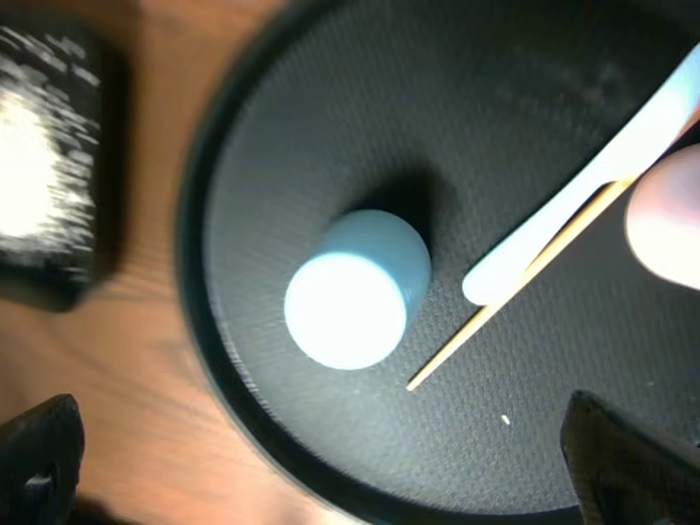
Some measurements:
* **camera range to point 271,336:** 31.6 cm
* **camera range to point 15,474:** 7.0 cm
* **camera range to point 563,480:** 30.0 cm
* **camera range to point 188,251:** 30.5 cm
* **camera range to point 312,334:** 20.6 cm
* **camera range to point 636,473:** 7.9 cm
